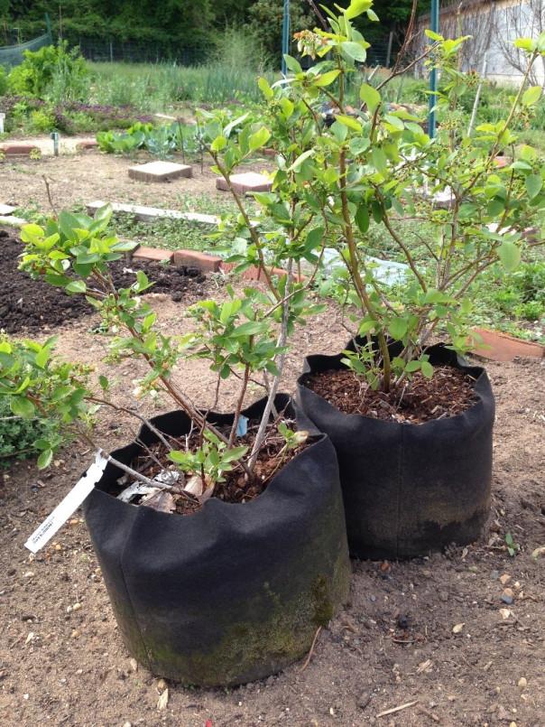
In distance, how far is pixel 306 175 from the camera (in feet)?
5.05

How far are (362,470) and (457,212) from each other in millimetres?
753

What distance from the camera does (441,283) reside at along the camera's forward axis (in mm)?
2074

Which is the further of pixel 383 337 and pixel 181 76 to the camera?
pixel 181 76

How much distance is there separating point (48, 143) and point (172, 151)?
5.83 feet

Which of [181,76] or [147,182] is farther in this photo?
[181,76]

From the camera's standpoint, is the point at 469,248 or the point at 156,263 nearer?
the point at 469,248

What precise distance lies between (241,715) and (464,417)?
98 cm

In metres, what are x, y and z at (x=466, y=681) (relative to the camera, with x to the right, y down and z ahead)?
(0.48, 0.78, 1.73)

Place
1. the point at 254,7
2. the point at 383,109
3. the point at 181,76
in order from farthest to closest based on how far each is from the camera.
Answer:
the point at 254,7 → the point at 181,76 → the point at 383,109

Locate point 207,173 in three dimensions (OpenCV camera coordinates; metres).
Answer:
(-0.73, -2.13, 7.91)

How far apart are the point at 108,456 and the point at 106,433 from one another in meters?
1.14

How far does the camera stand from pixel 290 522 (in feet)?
5.37

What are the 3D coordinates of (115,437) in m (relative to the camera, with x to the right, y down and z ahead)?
(-0.63, 0.29, 2.80)

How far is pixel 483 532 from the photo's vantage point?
2203 mm

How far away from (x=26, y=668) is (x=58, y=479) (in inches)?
33.1

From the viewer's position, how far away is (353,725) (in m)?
1.62

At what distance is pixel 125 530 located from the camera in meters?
1.62

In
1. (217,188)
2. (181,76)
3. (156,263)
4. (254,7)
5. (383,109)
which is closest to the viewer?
(383,109)

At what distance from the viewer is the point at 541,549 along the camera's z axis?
7.11ft

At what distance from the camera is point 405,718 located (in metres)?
1.64

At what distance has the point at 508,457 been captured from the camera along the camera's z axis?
8.54ft

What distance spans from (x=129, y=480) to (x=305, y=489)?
0.49m
